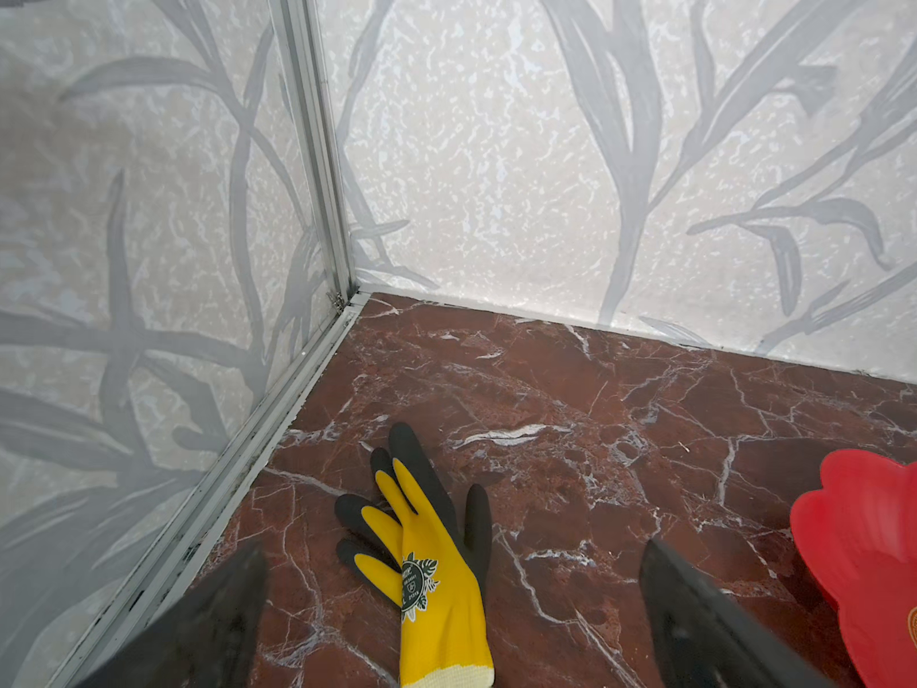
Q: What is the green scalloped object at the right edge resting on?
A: It's red, not green; it rests on the marbled surface.
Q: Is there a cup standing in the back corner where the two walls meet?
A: No, that corner is empty.
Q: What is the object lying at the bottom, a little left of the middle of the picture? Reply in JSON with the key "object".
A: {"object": "work glove"}
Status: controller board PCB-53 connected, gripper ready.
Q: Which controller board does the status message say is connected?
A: PCB-53
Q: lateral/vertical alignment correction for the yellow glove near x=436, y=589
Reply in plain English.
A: Correction is 0.9 cm to the left and 16.3 cm down.
